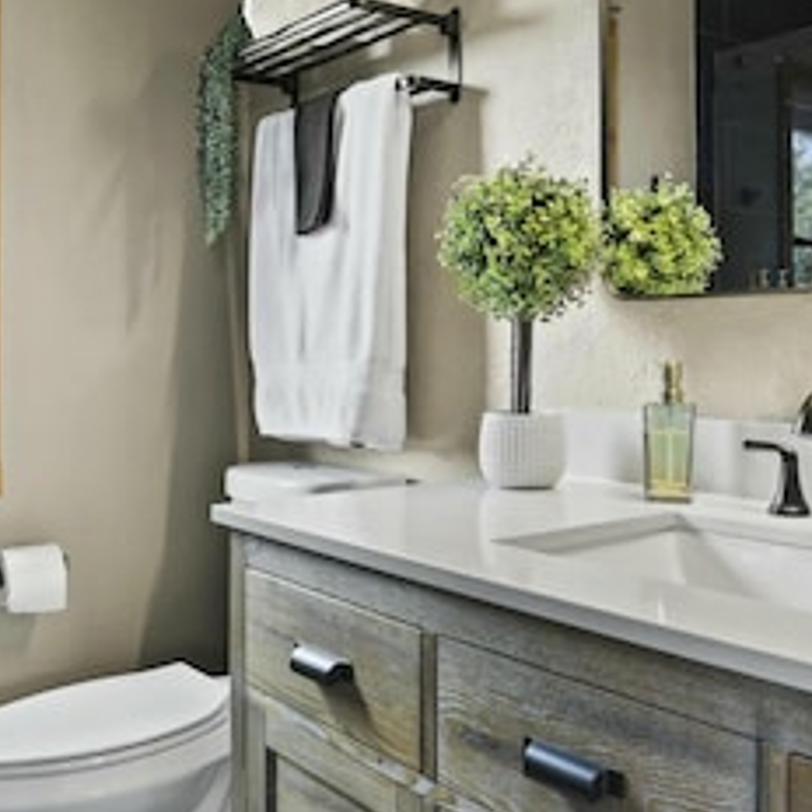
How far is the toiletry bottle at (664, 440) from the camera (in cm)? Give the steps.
Edge pixels: (668, 361), (668, 502)
Physical size ≈ 19.8 cm
Size in the image = 502 − 361 = 141 px
Focal length ≈ 1090 px
Depth = focal length × physical size / size in the image = 1090 × 19.8 / 141 = 153.1 cm
